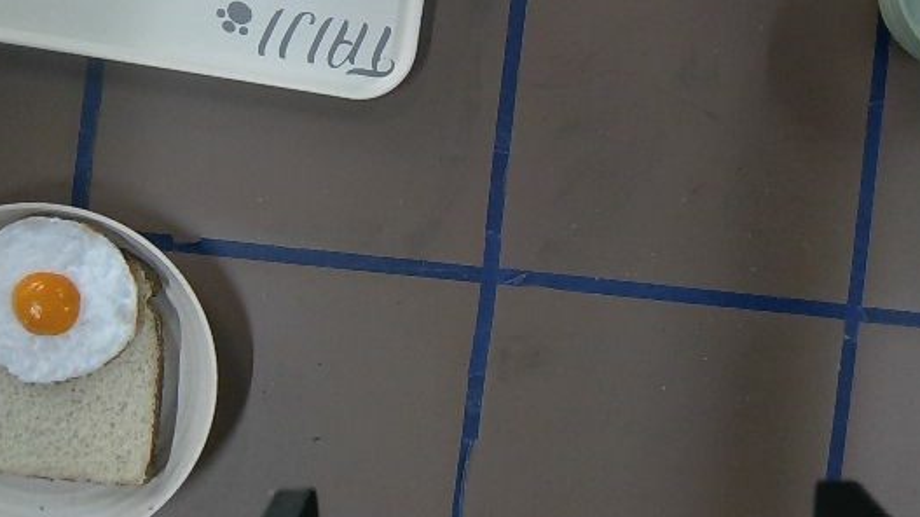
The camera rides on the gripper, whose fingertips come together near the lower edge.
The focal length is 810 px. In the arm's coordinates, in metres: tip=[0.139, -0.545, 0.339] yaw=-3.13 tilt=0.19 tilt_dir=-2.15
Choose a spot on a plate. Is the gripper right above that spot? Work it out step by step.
Plate: pixel (6, 516)
Going straight down, the gripper lands at: (467, 329)
Error right in the picture ~ -0.270 m
Error up in the picture ~ -0.097 m
Picture right, in the arm's axes = (cos(yaw), sin(yaw)) = (cos(-3.13), sin(-3.13)) = (-1.000, -0.012)
Picture up, in the arm's axes = (-sin(yaw), cos(yaw)) = (0.012, -1.000)
Move = error right * picture right + error up * picture up = -0.270 * (-1.000, -0.012) + (-0.097) * (0.012, -1.000) = (0.269, 0.100) m
Target = tip + move = (0.139, -0.545) + (0.269, 0.100) = (0.408, -0.445) m
Distance to move = sqrt(0.269**2 + 0.100**2) = 0.287 m
Lined up (within 0.02 m)? 0.287 >= 0.02, so no
